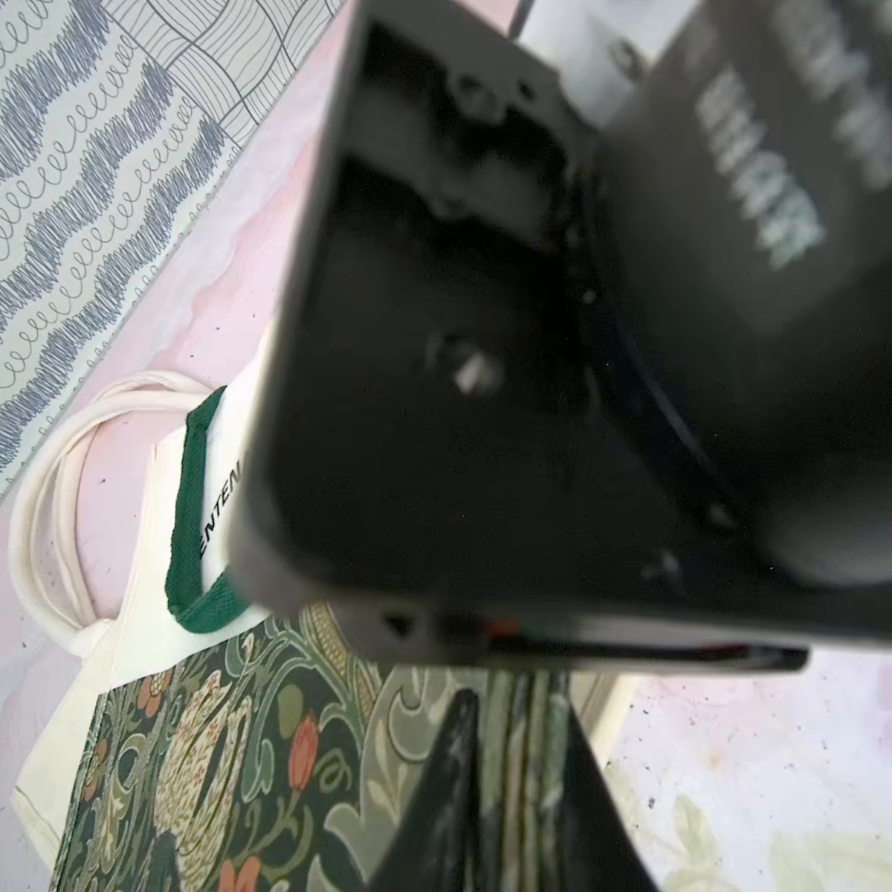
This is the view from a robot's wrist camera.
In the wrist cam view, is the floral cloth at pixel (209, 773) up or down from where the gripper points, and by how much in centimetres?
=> down: 14.1 cm
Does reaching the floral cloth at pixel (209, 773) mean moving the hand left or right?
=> left
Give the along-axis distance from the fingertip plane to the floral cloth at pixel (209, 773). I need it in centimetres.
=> 7.4 cm
